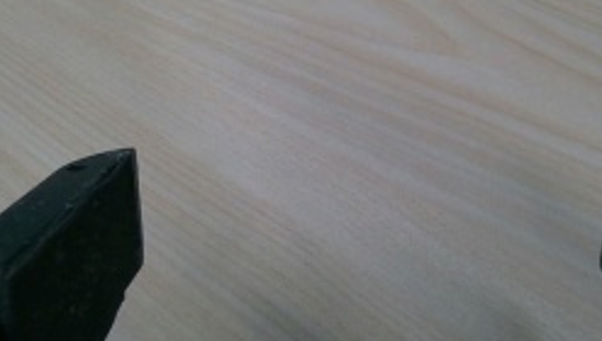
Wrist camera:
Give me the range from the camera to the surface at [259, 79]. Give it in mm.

162

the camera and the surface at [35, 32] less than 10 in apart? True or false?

True

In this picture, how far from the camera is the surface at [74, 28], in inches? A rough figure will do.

7

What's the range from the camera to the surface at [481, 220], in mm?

133

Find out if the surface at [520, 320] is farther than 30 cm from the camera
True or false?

False

